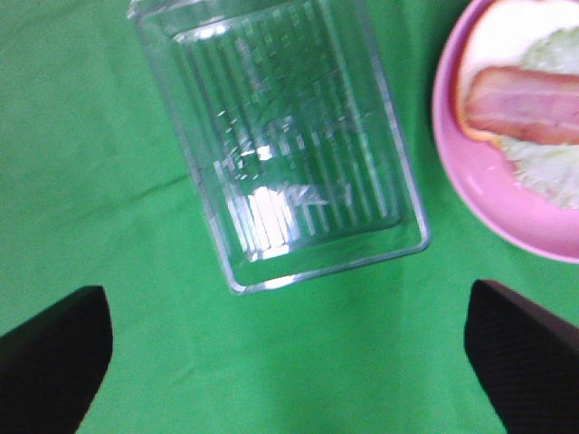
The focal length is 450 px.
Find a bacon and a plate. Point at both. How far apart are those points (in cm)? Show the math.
Bacon: at (523, 104), depth ≈ 28.0 cm
Plate: at (516, 212), depth ≈ 31.0 cm
Difference in the image plane ≈ 6.9 cm
Depth difference = 31.0 − 28.0 = 3.0 cm
Distance = √(difference in the image plane² + depth difference²) = √(6.9² + 3.0²) = 7.5 cm
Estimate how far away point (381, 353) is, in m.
0.35
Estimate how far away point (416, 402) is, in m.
0.35
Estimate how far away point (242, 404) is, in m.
0.36
